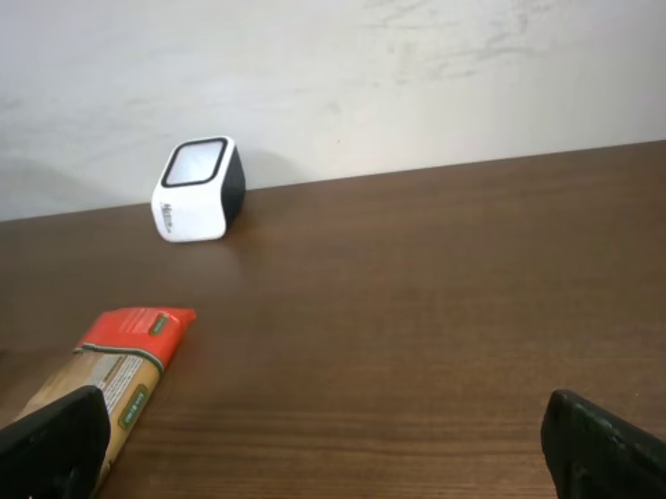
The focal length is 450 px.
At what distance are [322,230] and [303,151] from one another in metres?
0.157

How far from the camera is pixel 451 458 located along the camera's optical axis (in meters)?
0.256

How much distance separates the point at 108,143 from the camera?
0.639m

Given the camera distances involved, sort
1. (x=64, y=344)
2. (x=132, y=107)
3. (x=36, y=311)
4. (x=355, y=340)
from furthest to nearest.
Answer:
(x=132, y=107), (x=36, y=311), (x=64, y=344), (x=355, y=340)

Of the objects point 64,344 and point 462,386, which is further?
point 64,344

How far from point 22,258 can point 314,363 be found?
48.2 centimetres

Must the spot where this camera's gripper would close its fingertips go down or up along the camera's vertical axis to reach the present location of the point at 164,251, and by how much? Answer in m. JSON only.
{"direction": "up", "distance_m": 0.032}

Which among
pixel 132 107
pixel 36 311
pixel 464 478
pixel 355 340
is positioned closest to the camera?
pixel 464 478

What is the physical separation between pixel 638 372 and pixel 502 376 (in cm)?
8.1

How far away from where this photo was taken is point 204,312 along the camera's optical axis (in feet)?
1.363

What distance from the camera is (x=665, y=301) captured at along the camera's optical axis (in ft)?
1.085

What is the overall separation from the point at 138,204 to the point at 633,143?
2.248 ft

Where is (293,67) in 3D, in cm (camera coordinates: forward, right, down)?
(55.7, -5.0, -22.7)

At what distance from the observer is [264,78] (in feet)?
1.865

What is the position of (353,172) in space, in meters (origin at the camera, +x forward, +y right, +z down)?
(0.625, 0.027, -0.107)

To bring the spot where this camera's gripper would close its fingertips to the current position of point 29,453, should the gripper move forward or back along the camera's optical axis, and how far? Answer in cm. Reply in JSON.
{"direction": "back", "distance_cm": 2.5}

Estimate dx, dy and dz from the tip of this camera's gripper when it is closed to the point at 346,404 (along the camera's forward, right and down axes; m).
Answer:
(0.205, 0.011, 0.068)

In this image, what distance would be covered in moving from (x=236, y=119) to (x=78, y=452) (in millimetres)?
566

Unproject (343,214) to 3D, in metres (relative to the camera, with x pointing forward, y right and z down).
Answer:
(0.536, 0.012, -0.042)

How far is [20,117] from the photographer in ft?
2.072

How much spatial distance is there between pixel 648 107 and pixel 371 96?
1.083ft

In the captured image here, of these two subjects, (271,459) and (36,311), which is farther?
(36,311)

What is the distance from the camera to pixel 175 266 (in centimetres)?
50.0

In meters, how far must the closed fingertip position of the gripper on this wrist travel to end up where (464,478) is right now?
0.190

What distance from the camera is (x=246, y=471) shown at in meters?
0.269

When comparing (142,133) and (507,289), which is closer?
(507,289)

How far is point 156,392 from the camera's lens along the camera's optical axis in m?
0.338
